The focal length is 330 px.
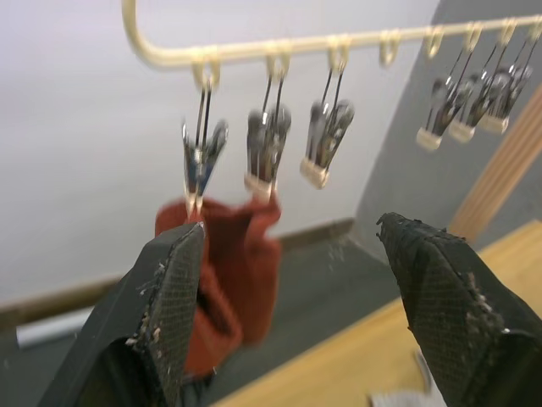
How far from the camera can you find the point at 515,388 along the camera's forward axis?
0.059m

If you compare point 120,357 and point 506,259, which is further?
point 506,259

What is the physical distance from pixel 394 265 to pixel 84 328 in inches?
3.03

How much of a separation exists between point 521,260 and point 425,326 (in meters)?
0.486

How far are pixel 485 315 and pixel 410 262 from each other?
0.082 ft

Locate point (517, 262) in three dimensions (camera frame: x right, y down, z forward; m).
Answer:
(0.339, 0.086, 0.446)

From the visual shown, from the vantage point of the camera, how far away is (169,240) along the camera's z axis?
0.268 feet

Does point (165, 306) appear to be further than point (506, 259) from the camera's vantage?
No

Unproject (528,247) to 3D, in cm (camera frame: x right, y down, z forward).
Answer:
(37.2, 6.9, 47.0)

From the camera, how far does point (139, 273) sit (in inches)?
2.74

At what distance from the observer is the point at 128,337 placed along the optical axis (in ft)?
0.185

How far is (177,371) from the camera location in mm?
70

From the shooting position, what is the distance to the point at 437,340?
0.072 m

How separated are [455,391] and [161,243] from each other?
0.072 meters

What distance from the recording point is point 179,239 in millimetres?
82

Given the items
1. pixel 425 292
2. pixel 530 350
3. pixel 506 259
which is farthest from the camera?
pixel 506 259

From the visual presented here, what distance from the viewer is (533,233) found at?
492 mm

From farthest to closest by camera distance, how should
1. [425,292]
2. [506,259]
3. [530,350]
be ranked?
1. [506,259]
2. [425,292]
3. [530,350]

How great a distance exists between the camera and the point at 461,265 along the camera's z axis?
0.224 ft

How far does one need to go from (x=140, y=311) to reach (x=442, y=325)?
0.203ft

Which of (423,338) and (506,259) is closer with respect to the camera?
(423,338)

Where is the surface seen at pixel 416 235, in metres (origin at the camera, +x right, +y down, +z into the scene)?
(0.037, 0.009, 0.084)
